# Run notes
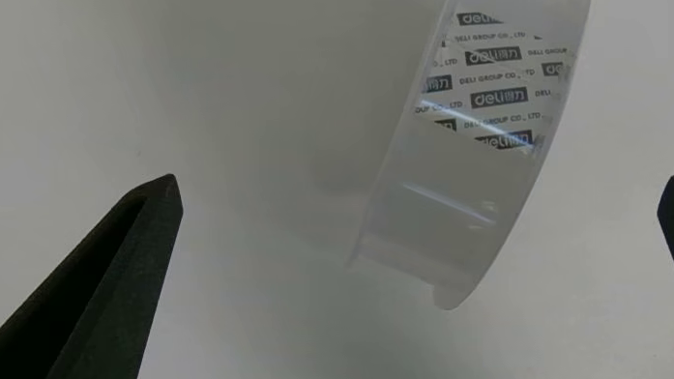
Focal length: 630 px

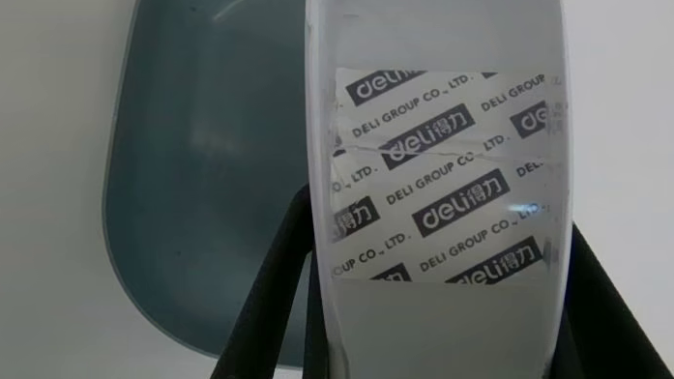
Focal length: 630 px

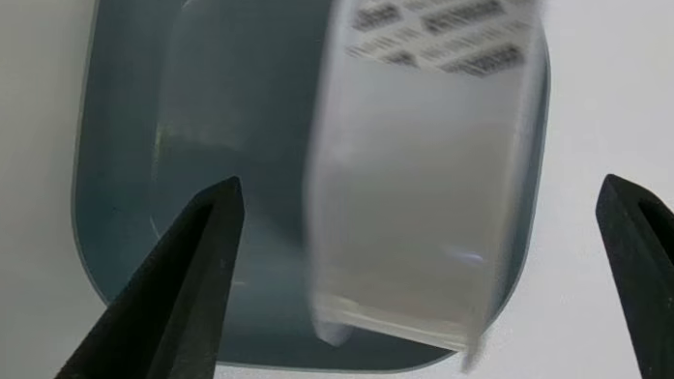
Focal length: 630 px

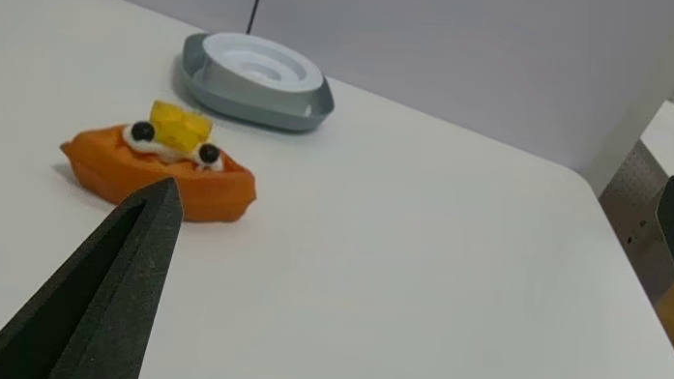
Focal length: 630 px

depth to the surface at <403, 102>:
68.7 cm
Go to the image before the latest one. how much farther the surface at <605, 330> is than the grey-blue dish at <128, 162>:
4.7 cm
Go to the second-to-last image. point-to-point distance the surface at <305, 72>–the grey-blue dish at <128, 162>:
6.1 cm
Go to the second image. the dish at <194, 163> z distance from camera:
20.1 cm
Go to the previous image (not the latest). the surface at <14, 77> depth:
18.9 cm
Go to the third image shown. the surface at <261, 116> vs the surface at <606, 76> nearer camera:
the surface at <261, 116>
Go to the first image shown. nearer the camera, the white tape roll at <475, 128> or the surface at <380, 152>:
the white tape roll at <475, 128>
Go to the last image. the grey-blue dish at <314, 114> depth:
54.4 cm
